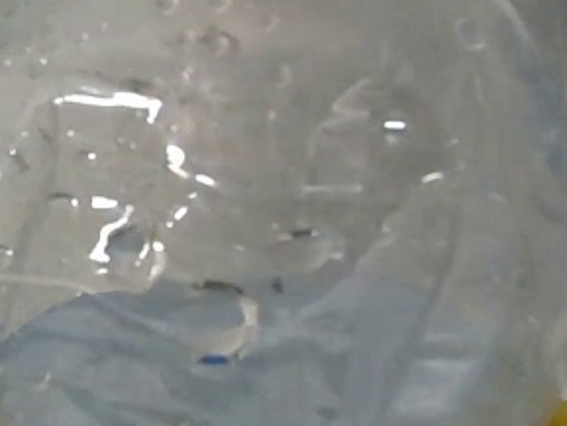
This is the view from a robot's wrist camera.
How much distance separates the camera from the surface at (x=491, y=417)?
about 0.067 m
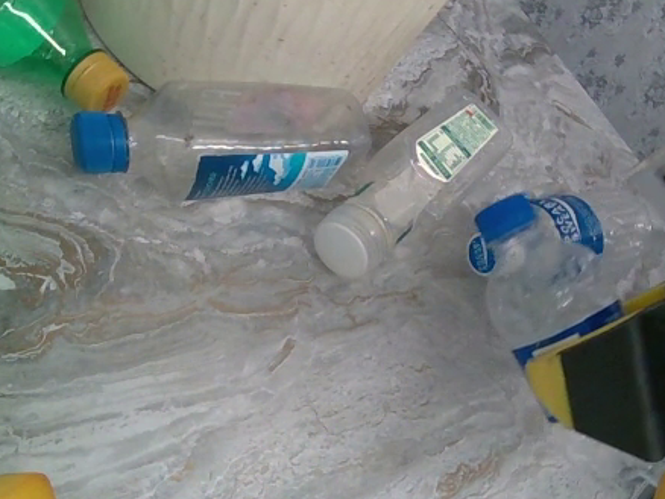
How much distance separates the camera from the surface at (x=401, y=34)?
about 0.351 m
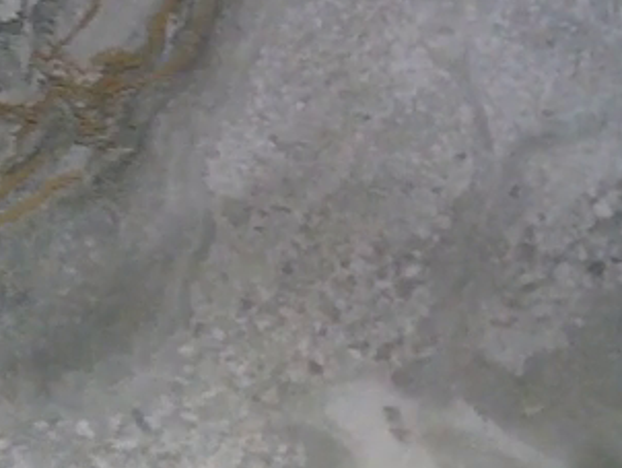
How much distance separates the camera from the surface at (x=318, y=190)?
about 0.106 m
